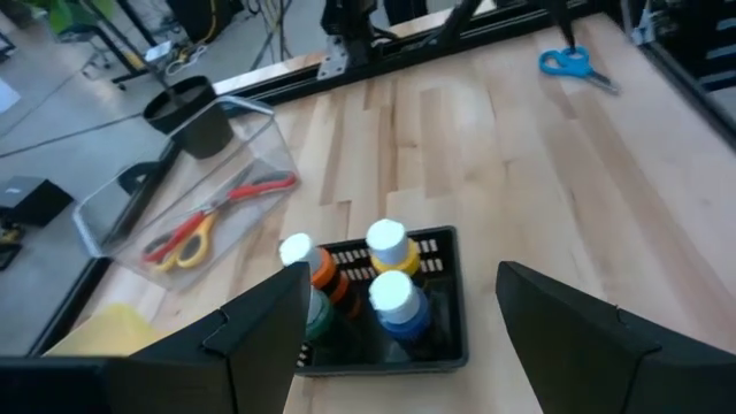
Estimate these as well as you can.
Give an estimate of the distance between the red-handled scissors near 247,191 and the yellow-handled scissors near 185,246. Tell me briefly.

Somewhere around 9.2 cm.

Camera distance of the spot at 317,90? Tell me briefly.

Around 64.8 cm.

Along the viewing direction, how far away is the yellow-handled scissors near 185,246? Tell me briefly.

Depth: 41.2 cm.

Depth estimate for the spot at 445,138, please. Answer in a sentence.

It's about 45.8 cm away.

